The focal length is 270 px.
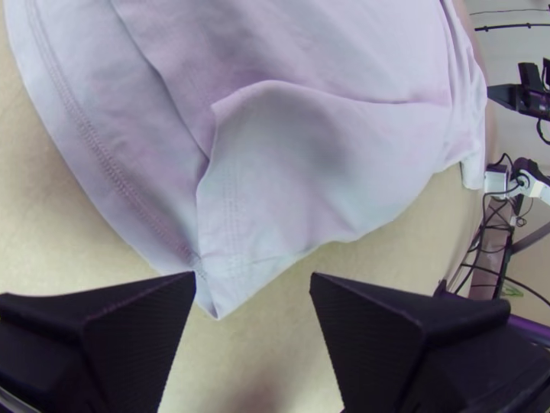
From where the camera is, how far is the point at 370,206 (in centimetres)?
17.1

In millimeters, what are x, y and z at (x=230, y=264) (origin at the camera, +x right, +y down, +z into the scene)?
(-22, 29, 131)

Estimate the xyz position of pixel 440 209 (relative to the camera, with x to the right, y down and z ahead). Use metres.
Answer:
(0.209, 0.003, 0.286)

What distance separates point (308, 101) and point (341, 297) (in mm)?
100

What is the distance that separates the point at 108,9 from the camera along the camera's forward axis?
0.079m

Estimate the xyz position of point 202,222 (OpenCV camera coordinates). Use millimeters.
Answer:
(-34, 8, 122)

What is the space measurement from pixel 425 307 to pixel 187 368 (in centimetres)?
13.6

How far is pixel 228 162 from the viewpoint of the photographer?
12.4 centimetres

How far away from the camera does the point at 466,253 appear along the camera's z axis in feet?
1.361

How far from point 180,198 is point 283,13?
0.125 m

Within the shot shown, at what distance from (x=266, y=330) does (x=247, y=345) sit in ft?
0.053

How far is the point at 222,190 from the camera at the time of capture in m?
0.125

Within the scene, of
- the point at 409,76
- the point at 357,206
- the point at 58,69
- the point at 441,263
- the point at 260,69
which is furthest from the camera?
the point at 441,263

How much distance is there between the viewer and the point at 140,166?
104mm

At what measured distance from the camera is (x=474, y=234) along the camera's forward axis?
0.444 m

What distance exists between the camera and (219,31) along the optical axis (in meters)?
0.112

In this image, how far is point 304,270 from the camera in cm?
16.6

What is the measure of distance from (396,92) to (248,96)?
0.132 m

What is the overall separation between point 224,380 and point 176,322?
0.096 m

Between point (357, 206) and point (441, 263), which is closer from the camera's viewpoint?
point (357, 206)

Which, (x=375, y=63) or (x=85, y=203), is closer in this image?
(x=85, y=203)

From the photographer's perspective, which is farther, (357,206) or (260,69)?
(357,206)

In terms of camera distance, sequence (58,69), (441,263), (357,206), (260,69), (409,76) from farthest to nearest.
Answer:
(441,263)
(409,76)
(357,206)
(260,69)
(58,69)
